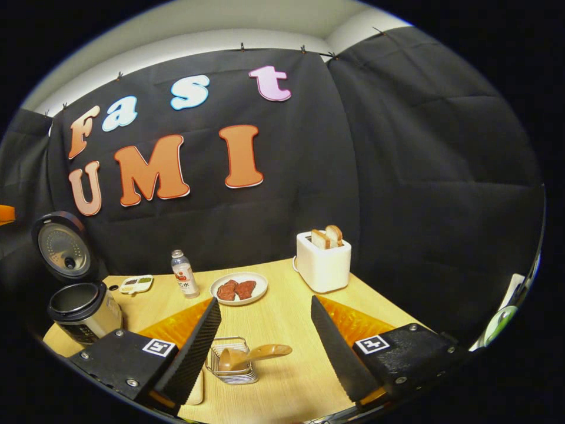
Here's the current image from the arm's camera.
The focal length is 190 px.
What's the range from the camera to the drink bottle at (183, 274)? The camera sees the drink bottle at (183, 274) at a depth of 52.3 centimetres.
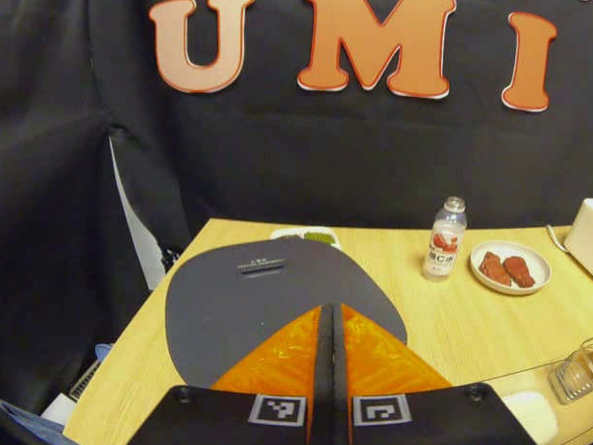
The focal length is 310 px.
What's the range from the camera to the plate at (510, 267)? The camera sees the plate at (510, 267) at a depth of 57.3 centimetres.
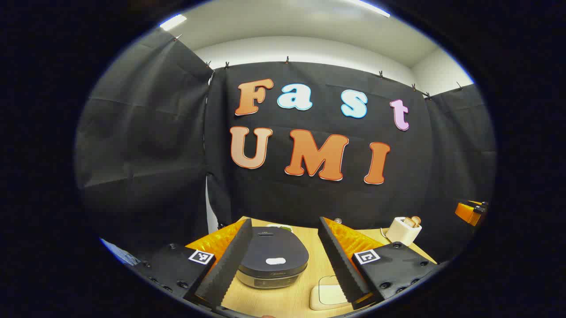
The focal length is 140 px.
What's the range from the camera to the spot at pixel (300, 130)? The camera sees the spot at pixel (300, 130) at a depth of 85.4 centimetres.
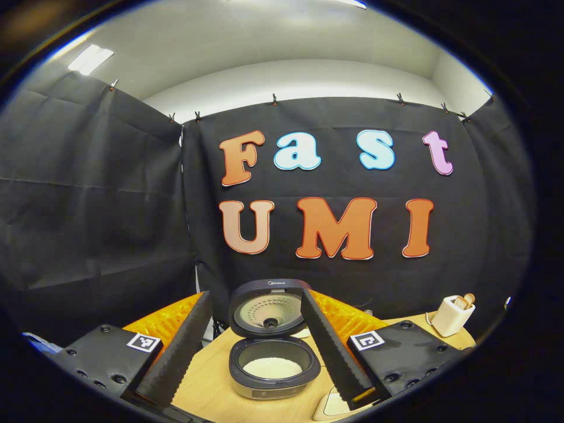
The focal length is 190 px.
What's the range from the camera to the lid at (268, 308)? The camera sees the lid at (268, 308) at a depth of 42.7 centimetres.
